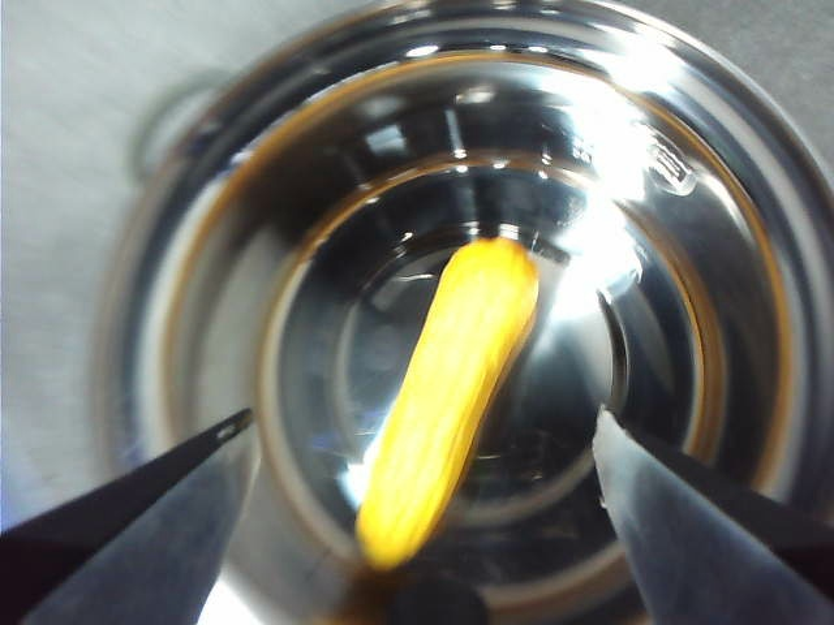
Q1. Can you tell how far the yellow corn is from the camera?
A1. 217 mm.

Q2. Can you confirm the jaws are lined up with the yellow corn to within 15 mm?
A2. Nope.

